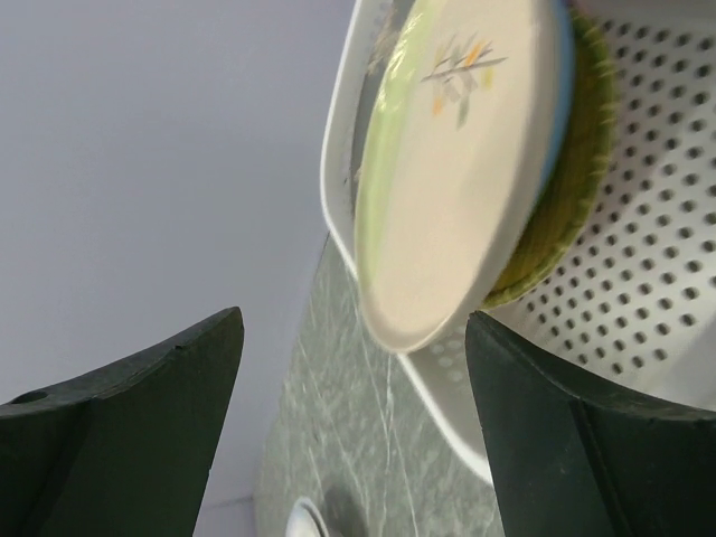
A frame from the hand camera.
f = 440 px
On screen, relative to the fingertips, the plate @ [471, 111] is higher.
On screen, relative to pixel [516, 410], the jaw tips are higher.
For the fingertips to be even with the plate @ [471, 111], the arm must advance 9.6 centimetres.
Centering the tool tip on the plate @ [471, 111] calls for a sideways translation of 5.1 centimetres right.
